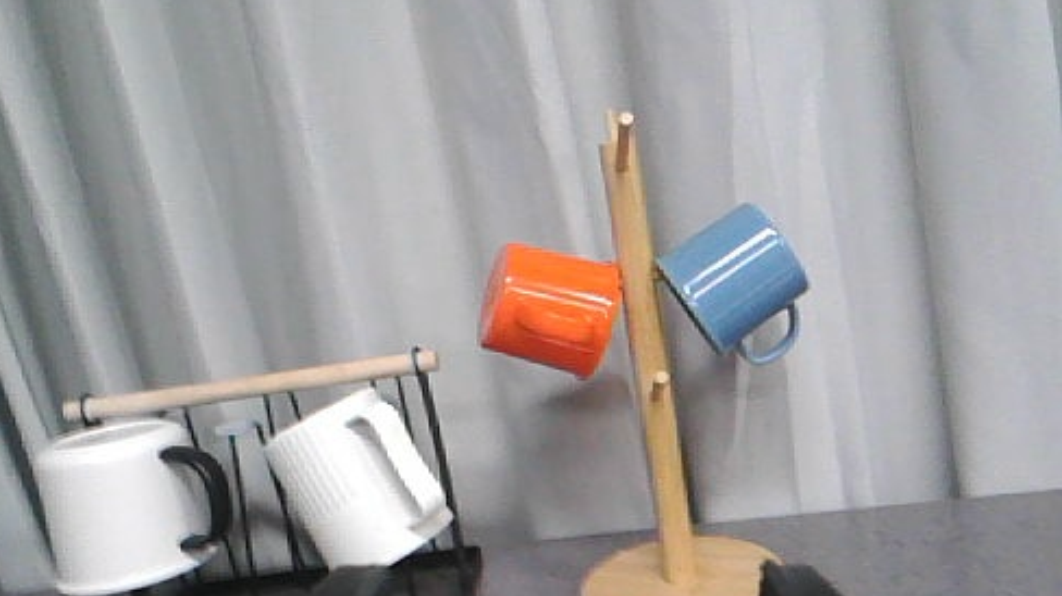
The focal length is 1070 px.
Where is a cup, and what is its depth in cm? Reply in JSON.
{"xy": [734, 277], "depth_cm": 62.2}
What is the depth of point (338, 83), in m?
0.752
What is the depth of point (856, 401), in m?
0.771
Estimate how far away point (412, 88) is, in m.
0.745
